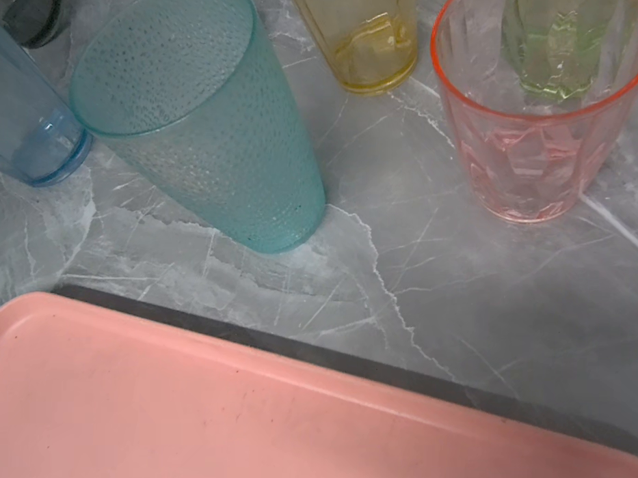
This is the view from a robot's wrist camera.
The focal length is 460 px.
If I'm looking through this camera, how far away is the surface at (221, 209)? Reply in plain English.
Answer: Looking through the camera, the surface at (221, 209) is about 21.9 centimeters away.
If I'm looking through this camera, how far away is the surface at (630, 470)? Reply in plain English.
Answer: Looking through the camera, the surface at (630, 470) is about 16.1 centimeters away.
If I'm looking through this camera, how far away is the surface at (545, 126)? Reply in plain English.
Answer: Looking through the camera, the surface at (545, 126) is about 15.1 centimeters away.
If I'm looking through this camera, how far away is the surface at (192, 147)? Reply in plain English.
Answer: Looking through the camera, the surface at (192, 147) is about 18.2 centimeters away.
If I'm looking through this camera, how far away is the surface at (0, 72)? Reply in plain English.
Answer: Looking through the camera, the surface at (0, 72) is about 31.0 centimeters away.
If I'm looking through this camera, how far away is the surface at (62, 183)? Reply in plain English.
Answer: Looking through the camera, the surface at (62, 183) is about 36.6 centimeters away.
